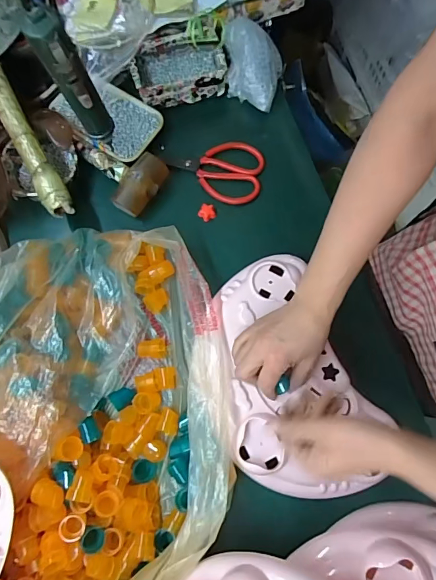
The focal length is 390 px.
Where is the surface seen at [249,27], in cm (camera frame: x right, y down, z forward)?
(4.9, -41.3, 61.4)

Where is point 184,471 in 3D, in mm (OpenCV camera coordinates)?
(-43, 233, 504)

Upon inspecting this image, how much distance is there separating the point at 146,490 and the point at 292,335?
0.899 ft

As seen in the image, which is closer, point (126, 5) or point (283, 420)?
point (283, 420)

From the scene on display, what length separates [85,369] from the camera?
1.752 ft

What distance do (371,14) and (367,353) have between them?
872 millimetres

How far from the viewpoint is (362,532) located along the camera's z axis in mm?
448

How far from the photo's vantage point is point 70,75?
1.412 feet

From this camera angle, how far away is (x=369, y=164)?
37.6 centimetres

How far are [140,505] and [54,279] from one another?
1.018 feet

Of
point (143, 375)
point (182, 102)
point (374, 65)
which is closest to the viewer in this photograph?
point (143, 375)

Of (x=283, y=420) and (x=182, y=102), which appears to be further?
(x=182, y=102)

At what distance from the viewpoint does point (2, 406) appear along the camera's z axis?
46.7 cm

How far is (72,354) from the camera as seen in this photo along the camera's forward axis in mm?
540

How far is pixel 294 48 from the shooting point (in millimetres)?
1135

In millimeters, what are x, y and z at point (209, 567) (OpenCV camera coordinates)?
(-10, 304, 430)

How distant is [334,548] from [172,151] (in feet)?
1.944

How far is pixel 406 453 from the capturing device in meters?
0.360

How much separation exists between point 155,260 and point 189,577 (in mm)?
394

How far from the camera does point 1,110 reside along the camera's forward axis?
22.21 inches

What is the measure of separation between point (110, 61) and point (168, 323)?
0.422 meters

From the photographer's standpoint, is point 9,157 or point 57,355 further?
point 9,157

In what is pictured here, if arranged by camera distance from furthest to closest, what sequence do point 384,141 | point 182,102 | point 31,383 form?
point 182,102, point 31,383, point 384,141
